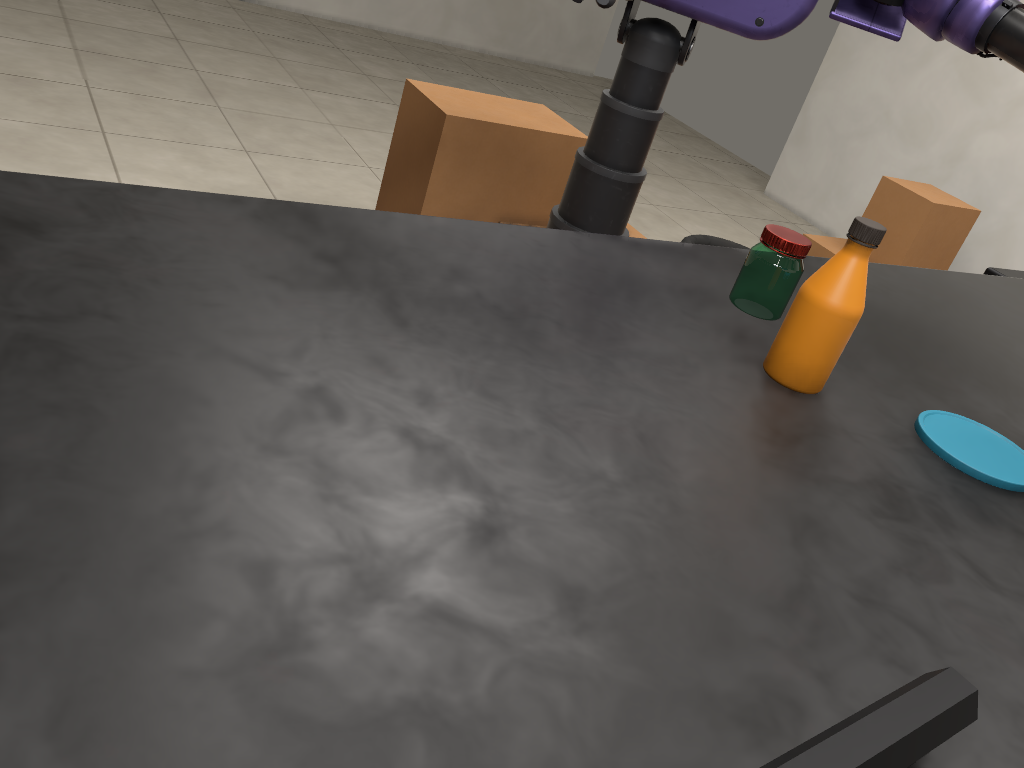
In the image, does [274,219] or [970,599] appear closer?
[970,599]

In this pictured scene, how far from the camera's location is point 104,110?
3389 mm

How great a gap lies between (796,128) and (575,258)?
462.4cm

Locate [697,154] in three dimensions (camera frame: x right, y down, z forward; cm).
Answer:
(119.1, -147.3, 585.4)

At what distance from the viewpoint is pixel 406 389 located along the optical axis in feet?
2.35

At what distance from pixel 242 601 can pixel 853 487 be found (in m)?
0.54

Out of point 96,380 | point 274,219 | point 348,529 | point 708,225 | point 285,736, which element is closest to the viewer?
point 285,736

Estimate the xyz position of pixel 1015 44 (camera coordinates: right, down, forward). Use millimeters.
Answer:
(780, -526, 1412)

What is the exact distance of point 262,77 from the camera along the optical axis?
4396 millimetres

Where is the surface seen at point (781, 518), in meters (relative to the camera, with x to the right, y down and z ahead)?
(0.212, 0.106, 0.717)

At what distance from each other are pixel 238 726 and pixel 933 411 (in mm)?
811

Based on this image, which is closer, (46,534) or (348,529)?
(46,534)

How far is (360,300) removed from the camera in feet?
2.71

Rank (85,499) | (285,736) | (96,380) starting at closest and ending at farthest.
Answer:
(285,736)
(85,499)
(96,380)

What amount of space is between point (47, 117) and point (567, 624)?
3.28 meters

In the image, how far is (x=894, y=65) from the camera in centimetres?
469.1

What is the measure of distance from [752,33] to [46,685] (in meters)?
1.52

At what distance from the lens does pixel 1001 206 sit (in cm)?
421.4

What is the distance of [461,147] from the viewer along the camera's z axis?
2461 mm

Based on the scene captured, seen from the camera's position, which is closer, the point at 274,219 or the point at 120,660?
the point at 120,660

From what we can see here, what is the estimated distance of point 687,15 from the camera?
5.280ft

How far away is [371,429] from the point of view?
2.149 feet

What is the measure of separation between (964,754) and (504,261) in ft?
2.13
